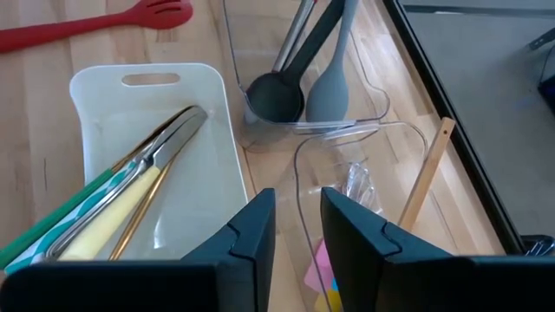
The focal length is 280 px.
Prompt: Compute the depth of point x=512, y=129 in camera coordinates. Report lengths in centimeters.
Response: 192.5 cm

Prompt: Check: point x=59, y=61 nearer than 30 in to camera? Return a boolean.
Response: true

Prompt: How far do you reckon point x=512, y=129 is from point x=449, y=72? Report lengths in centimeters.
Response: 58.2 cm

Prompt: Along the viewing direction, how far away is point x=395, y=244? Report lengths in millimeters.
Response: 65 mm

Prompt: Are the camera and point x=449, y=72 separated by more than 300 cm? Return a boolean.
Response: false

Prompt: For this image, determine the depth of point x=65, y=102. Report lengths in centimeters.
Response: 31.5 cm

